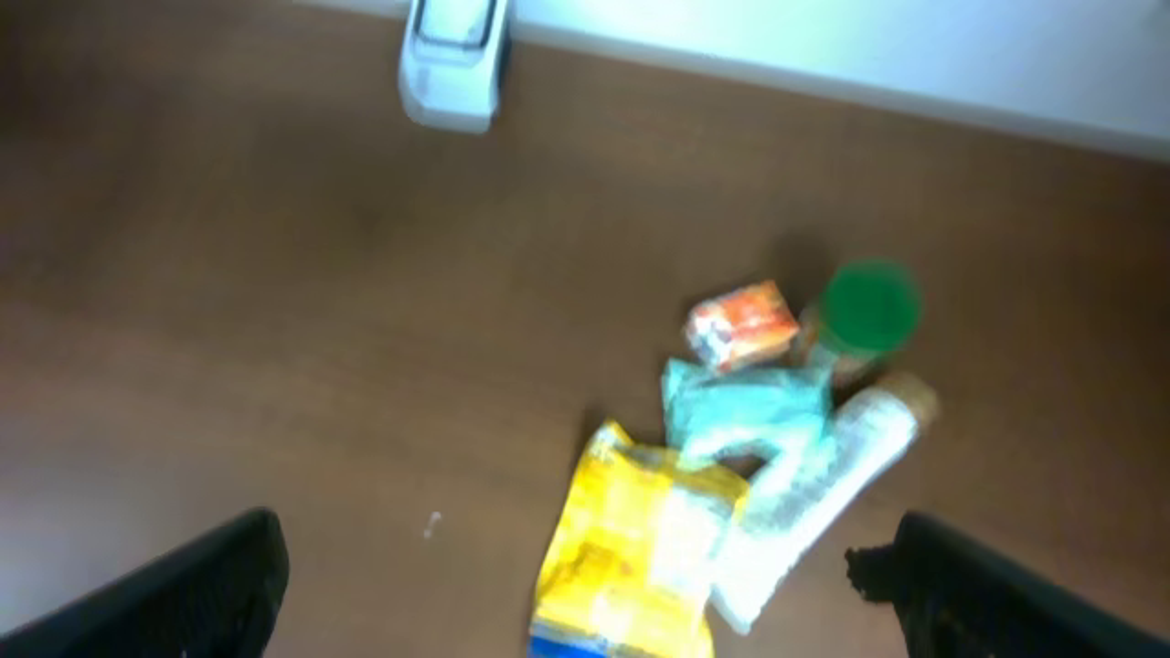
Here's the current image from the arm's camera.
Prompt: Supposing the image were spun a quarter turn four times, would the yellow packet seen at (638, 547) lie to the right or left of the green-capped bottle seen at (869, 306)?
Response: Left

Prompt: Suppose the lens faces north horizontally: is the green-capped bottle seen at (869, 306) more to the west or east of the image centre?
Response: East

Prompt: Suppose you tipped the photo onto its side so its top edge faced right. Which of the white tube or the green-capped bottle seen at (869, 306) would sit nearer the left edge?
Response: The white tube

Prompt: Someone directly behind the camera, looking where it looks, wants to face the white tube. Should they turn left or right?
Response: Right

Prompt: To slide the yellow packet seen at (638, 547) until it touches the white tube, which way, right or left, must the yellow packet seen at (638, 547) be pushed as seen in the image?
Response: Right

